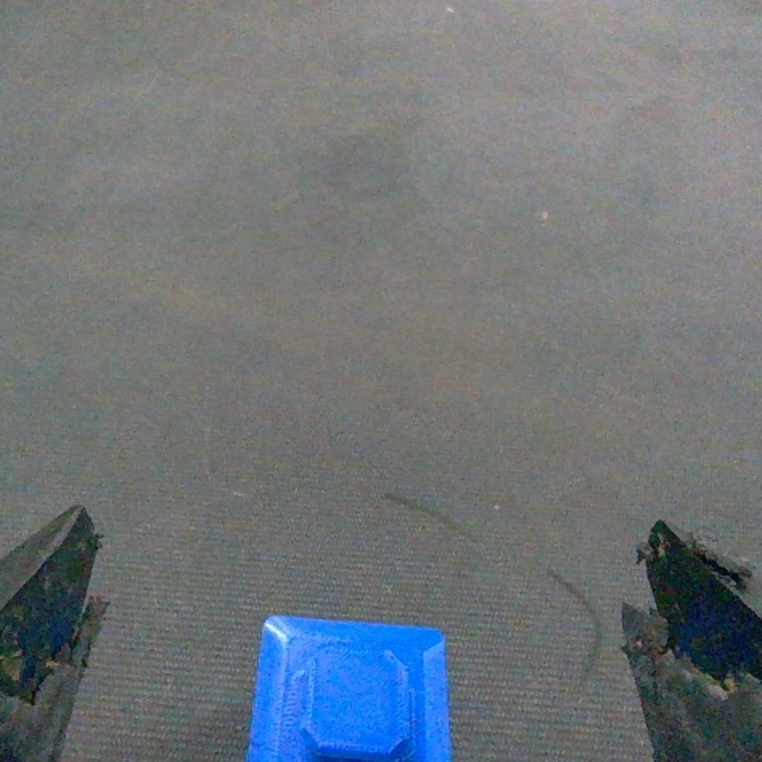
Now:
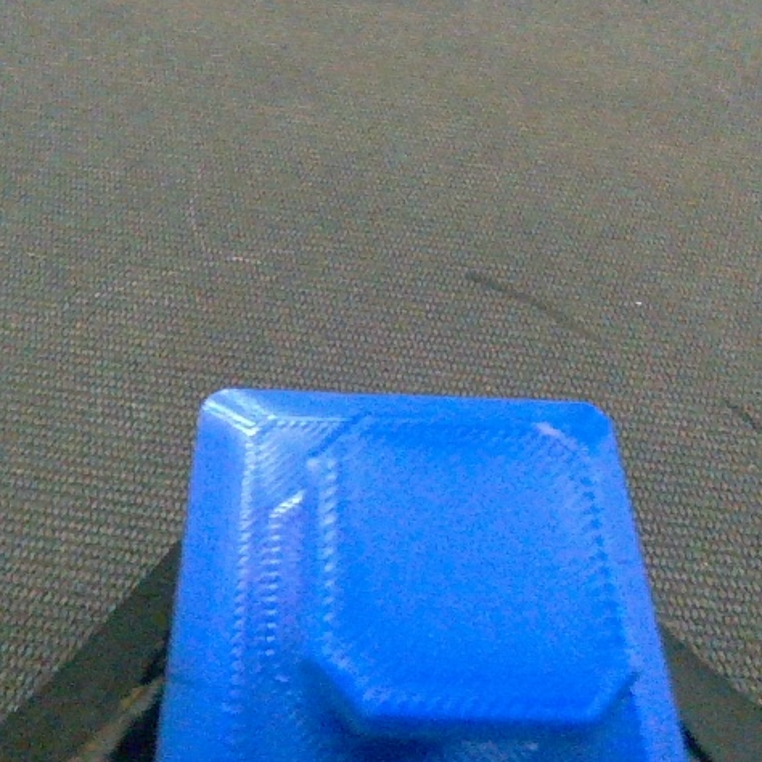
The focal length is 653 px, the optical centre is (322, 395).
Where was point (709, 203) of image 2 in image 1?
[545, 429]
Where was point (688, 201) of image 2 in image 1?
[531, 429]
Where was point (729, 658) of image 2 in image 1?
[547, 743]
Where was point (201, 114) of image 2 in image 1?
[206, 386]
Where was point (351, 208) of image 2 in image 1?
[309, 451]
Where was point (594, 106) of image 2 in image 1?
[469, 361]
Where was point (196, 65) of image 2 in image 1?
[200, 347]
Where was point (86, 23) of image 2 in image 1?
[123, 319]
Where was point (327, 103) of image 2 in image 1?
[290, 372]
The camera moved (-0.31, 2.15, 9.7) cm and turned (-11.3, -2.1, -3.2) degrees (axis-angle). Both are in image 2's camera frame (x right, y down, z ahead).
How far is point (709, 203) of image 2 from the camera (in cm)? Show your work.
In image 1: (545, 429)
Lens distortion: small
With the camera's turn undone = (545, 429) rotated by (11.3, 2.1, 3.2) degrees = (575, 313)
Shift in x = 575 - 709 = -134 px
Pixels from centre = 575 - 322 = 253 px
Depth = (focal length * move right - pixels from centre * move ahead) / shift = (653 * (-0.31) - 253 * 9.7) / (-134) = (-202.43 - 2454.1) / (-134) = -2656.53 / (-134) = 19.8 cm
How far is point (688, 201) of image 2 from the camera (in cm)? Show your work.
In image 1: (531, 429)
Lens distortion: small
With the camera's turn undone = (531, 429) rotated by (11.3, 2.1, 3.2) degrees = (561, 312)
Shift in x = 561 - 688 = -127 px
Pixels from centre = 561 - 322 = 239 px
Depth = (focal length * move right - pixels from centre * move ahead) / shift = (653 * (-0.31) - 239 * 9.7) / (-127) = (-202.43 - 2318.3) / (-127) = -2520.73 / (-127) = 19.8 cm
